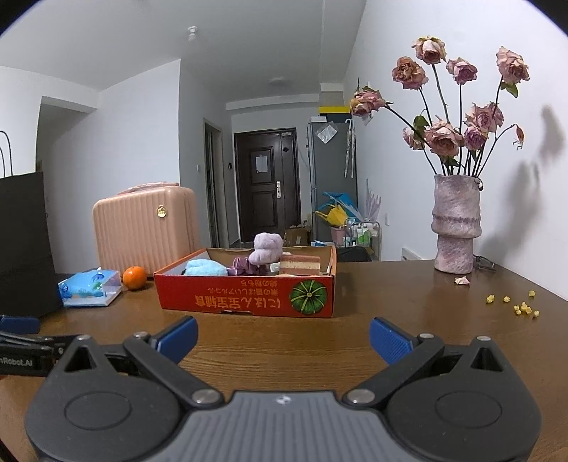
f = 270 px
**Question:** Kindly provide the distance between the pink ribbed case at (133, 235) and the lilac plush at (267, 252).
a: 3.565 m
b: 1.725 m
c: 0.404 m
d: 0.835 m
**Answer:** c

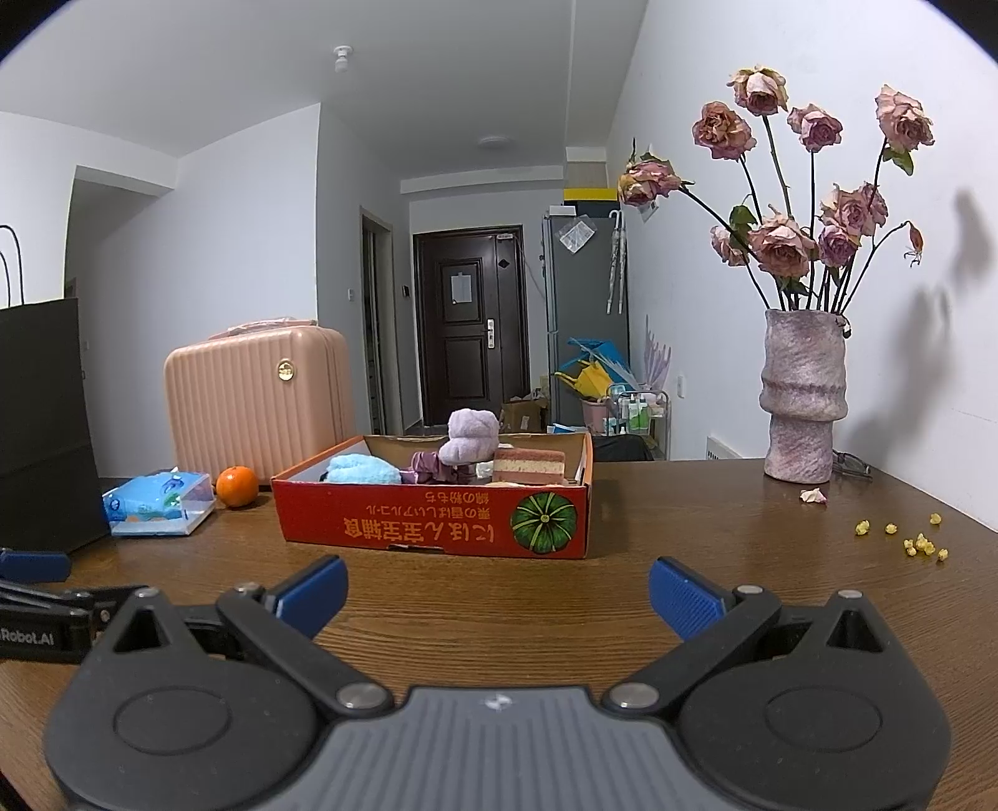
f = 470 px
**Question:** Kindly provide the distance between the pink ribbed case at (261, 395) and the vase at (802, 395).
a: 0.745 m
b: 0.392 m
**Answer:** a

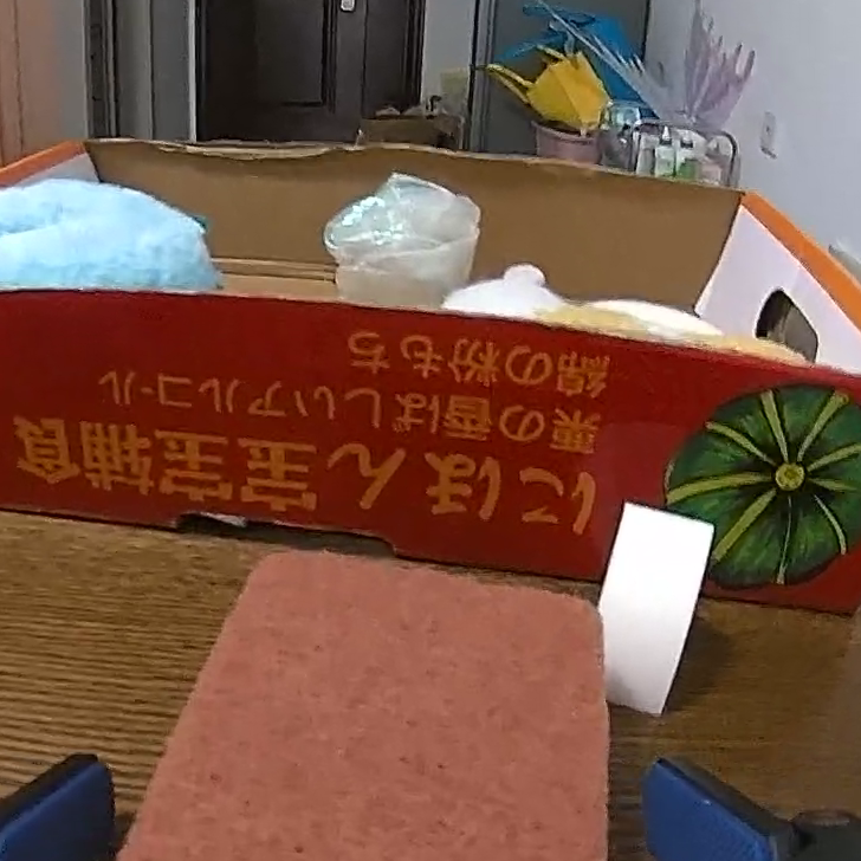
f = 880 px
**Question:** Kindly provide the distance between the sponge at (370, 817) and the box at (496, 444).
a: 0.105 m
b: 0.186 m
c: 0.033 m
d: 0.059 m
**Answer:** a

